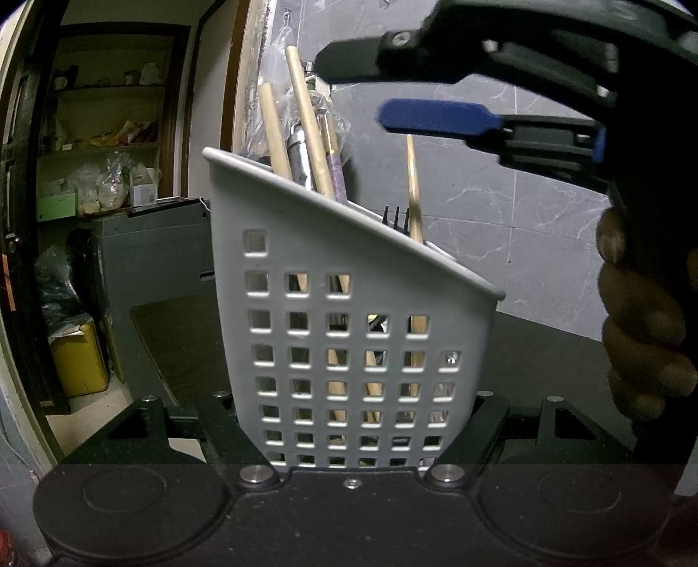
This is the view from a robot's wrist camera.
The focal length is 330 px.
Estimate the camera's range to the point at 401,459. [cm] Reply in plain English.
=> The point at 401,459 is at a depth of 10.2 centimetres.
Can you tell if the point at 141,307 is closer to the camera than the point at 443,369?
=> No
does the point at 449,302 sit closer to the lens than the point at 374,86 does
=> Yes
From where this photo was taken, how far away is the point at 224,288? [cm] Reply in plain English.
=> The point at 224,288 appears at a camera distance of 8.4 centimetres.
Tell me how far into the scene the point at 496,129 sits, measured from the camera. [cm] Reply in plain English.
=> Judging by eye, the point at 496,129 is 11.6 centimetres from the camera.
